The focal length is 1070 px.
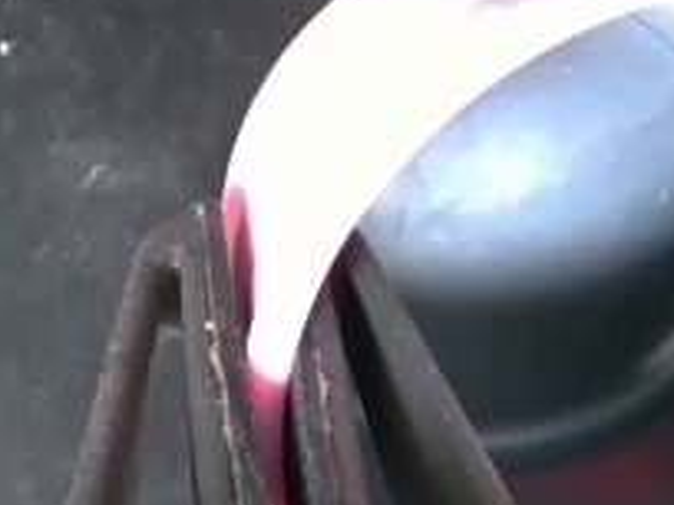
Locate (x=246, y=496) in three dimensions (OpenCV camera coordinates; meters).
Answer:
(-0.006, 0.016, 0.071)

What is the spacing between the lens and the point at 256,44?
0.138 meters

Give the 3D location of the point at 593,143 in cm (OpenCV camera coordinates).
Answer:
(3.2, -1.4, 14.6)

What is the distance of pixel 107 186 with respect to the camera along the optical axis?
0.140 metres

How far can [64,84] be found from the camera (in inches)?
5.27

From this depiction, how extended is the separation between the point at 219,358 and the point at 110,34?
0.214 ft

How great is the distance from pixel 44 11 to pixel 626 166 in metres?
0.076

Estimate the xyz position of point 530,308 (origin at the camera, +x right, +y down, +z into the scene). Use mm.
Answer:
(22, 7, 134)

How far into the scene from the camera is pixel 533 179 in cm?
15.0

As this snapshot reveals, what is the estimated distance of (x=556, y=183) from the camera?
0.490 ft

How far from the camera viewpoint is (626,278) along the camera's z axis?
137mm

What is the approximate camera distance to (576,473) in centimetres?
12.9

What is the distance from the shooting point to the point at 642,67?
134 millimetres

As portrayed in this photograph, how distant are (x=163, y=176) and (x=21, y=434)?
4.5 centimetres

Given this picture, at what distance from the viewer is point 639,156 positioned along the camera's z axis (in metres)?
0.141
